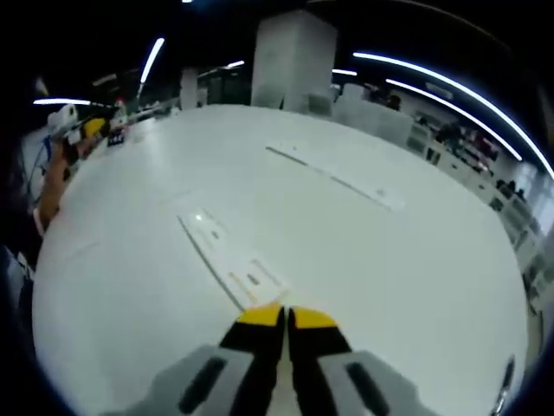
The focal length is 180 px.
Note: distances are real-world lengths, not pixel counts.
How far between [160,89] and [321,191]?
18.982 ft

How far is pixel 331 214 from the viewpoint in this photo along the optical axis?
0.209 m

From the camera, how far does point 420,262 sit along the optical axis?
0.158 metres

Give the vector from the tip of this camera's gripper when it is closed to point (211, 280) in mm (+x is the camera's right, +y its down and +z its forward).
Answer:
(-70, -5, 7)

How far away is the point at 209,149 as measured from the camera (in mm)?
349

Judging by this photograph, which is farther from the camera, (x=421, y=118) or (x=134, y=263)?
(x=421, y=118)

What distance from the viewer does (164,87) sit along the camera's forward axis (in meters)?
3.218

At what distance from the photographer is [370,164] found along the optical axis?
347 millimetres

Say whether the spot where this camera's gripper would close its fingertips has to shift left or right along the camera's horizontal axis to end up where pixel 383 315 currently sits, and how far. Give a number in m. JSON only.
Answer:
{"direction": "right", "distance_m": 0.070}

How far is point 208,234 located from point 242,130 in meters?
0.405

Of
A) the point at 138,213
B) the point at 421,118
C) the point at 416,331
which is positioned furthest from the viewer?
the point at 421,118

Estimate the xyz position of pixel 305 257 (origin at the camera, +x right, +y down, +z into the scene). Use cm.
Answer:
(2.0, 3.5, 16.0)

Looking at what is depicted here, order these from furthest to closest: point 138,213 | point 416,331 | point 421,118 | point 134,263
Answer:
point 421,118 > point 138,213 > point 134,263 > point 416,331

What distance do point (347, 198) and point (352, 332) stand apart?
17.4cm

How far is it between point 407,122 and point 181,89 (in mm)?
5468

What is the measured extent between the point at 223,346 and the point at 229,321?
0.053m

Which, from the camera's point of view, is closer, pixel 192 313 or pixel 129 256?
pixel 192 313

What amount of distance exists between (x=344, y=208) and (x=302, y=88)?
10.066 ft

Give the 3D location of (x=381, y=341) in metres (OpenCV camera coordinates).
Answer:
(0.074, 0.094, 0.100)

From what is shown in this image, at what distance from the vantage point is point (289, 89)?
2.302 meters

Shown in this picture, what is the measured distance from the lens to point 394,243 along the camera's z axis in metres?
0.178

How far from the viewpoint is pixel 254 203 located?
214 millimetres

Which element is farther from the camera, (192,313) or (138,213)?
(138,213)

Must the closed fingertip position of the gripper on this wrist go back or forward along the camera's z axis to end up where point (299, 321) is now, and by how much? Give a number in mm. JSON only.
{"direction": "back", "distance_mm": 41}

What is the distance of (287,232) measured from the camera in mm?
182

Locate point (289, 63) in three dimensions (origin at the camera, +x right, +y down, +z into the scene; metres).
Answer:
(0.089, -2.411, 2.066)

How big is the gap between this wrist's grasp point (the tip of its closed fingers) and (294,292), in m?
0.007
